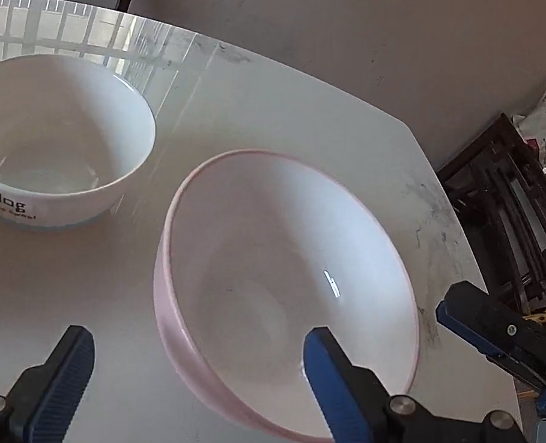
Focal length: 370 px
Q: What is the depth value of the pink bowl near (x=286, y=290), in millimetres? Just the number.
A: 229
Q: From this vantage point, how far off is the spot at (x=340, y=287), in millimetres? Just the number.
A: 224
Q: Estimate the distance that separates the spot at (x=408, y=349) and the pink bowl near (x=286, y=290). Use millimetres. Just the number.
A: 85
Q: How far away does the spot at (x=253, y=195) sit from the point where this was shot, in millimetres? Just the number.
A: 203
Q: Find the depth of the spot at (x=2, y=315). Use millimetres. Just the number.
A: 144
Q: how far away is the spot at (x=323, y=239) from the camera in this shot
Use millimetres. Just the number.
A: 224
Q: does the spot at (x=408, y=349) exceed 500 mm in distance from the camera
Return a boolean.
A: false
